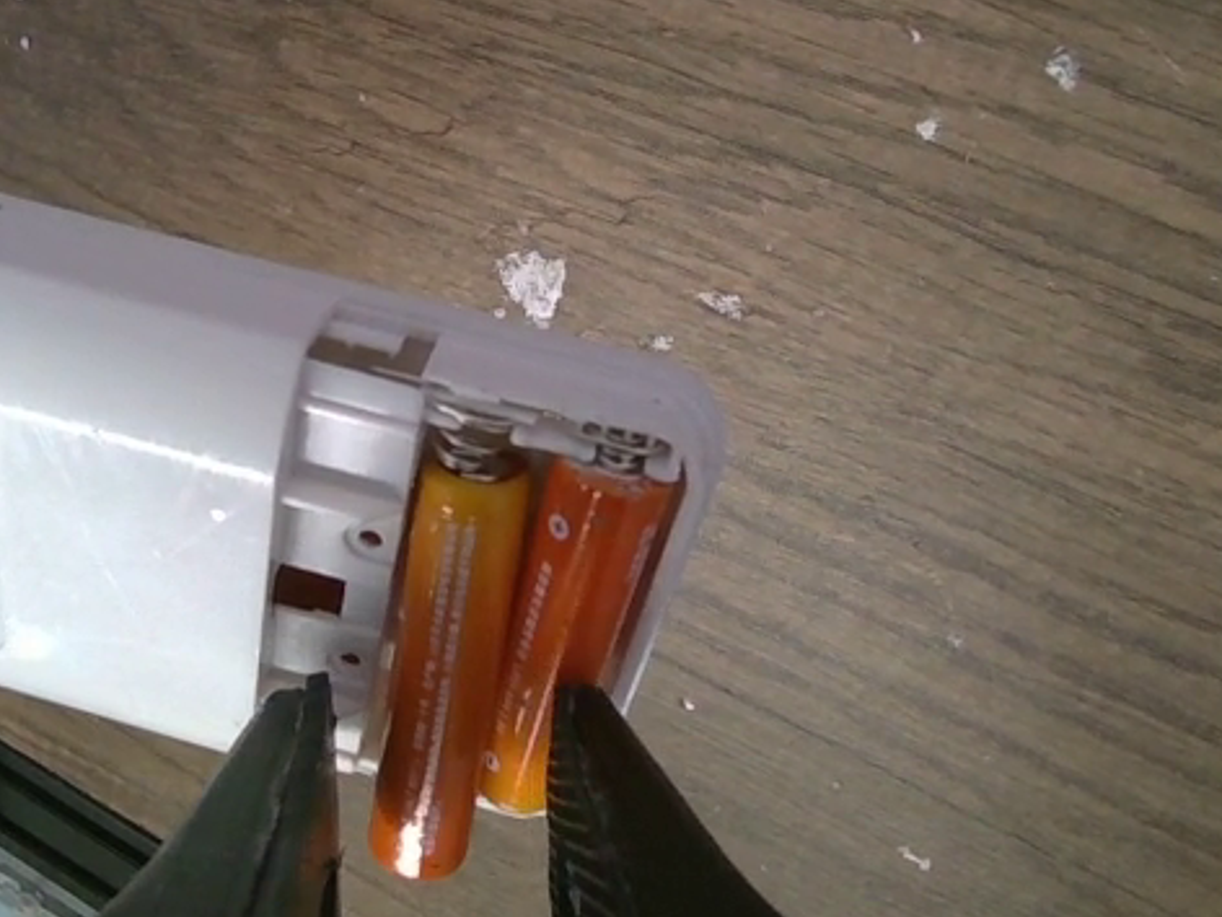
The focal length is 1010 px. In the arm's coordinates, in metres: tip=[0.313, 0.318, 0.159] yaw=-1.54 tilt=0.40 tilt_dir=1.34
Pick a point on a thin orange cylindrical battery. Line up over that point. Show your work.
Thin orange cylindrical battery: at (467, 524)
Spot straight below the gripper: (483, 748)
Gap right in the image ≈ -0.001 m
Gap up in the image ≈ 0.024 m
Image right, in the arm's axes = (cos(yaw), sin(yaw)) = (cos(-1.54), sin(-1.54)) = (0.031, -1.000)
Image up, in the arm's axes = (-sin(yaw), cos(yaw)) = (1.000, 0.031)
Move = gap right × image right + gap up × image up = -0.001 × (0.031, -1.000) + 0.024 × (1.000, 0.031) = (0.024, 0.002) m
Target = tip + move = (0.313, 0.318) + (0.024, 0.002) = (0.337, 0.320) m
Length of the move = √(0.024² + 0.002²) = 0.024 m
Lined up before moving (within 0.02 m)? 0.024 ≥ 0.02, so no
